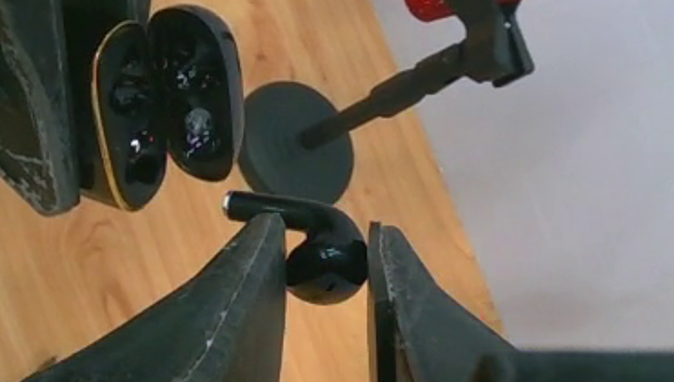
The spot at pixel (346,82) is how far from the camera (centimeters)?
~68.8 centimeters
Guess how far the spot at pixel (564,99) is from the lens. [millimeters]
~631 millimeters
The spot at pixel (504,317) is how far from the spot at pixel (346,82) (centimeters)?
~26.2 centimeters
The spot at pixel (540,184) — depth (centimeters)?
~66.8 centimeters
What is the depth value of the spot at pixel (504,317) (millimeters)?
~731 millimeters
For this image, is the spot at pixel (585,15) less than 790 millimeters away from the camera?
Yes
